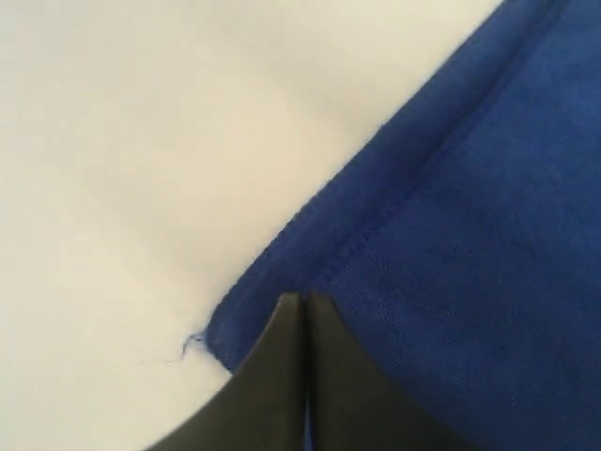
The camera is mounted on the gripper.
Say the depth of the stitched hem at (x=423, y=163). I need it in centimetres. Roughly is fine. roughly 19 centimetres
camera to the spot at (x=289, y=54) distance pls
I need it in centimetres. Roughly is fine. roughly 22 centimetres
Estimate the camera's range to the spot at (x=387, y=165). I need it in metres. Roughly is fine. roughly 0.19 metres
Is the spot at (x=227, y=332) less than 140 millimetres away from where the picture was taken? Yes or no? no
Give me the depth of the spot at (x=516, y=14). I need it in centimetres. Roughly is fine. roughly 20 centimetres
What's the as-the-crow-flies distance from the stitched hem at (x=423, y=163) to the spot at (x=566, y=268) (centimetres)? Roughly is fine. roughly 6 centimetres
